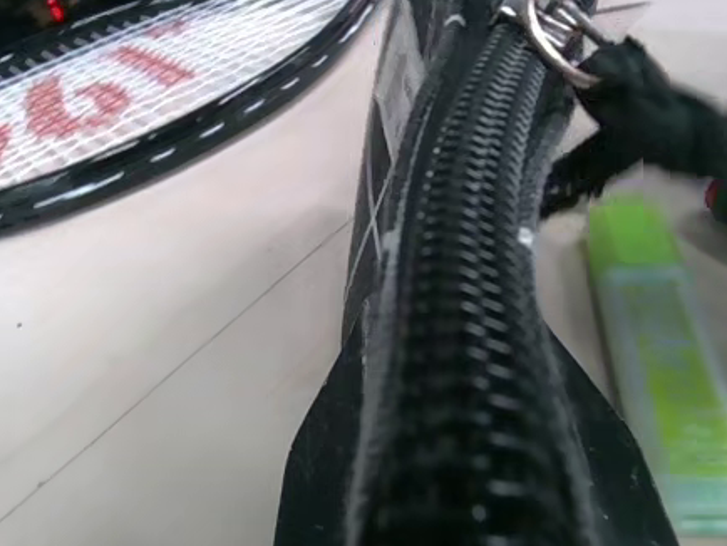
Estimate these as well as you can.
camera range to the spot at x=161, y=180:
33.0 centimeters.
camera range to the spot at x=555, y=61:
7.2 centimeters.
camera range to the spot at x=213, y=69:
39.5 centimeters.
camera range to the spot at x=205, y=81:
38.4 centimeters.
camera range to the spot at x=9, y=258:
30.2 centimeters.
